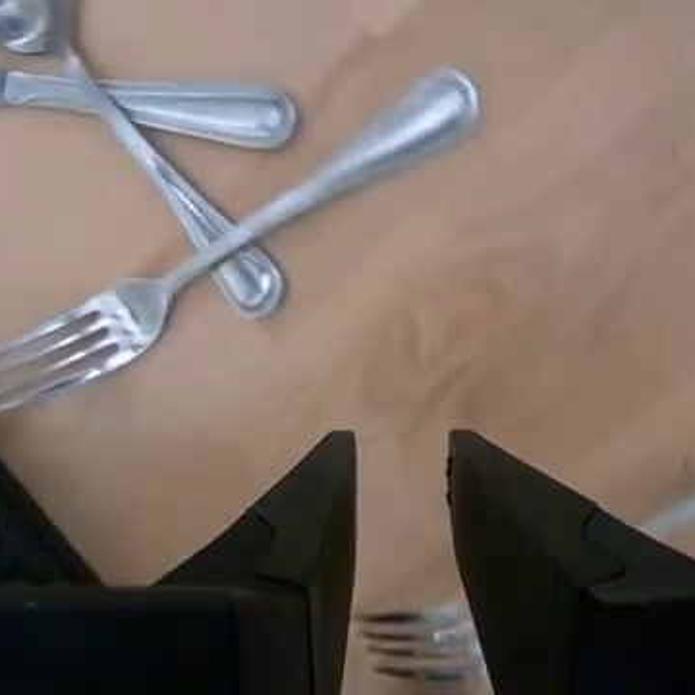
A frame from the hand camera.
The gripper-frame vertical offset from the gripper line to the fork at pixel (221, 244) comes out to 1.7 centimeters up.
Along the gripper's pointing direction, the fork at pixel (221, 244) lies ahead of the fingertips by 11.9 centimeters.
The side-to-side move that centers the gripper on the fork at pixel (221, 244) is 5.1 centimeters left.
